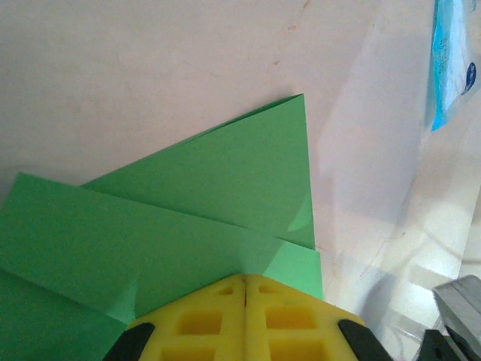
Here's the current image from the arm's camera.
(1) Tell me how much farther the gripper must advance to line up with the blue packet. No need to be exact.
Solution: 14 centimeters
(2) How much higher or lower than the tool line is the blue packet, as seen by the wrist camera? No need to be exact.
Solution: 6 centimeters up
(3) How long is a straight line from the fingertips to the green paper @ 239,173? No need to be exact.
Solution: 4 centimeters
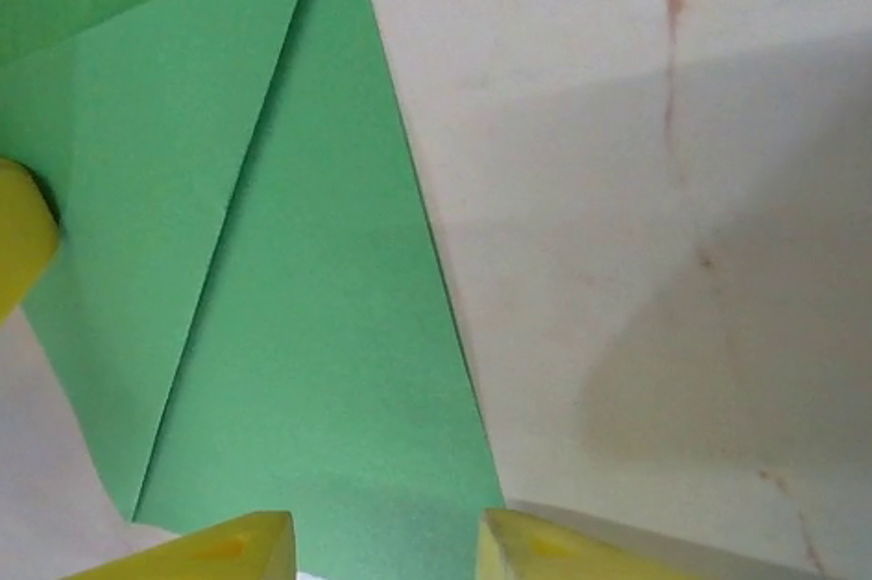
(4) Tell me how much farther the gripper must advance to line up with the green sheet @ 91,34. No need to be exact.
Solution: 3 centimeters
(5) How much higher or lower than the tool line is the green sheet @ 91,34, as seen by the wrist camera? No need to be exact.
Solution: 6 centimeters up
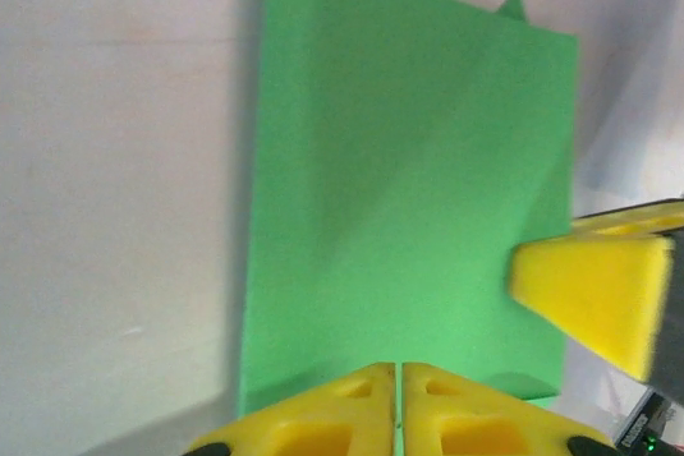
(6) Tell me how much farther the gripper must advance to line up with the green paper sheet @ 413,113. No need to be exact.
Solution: 3 centimeters
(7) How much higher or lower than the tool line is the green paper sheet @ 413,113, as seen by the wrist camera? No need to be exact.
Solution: 4 centimeters up
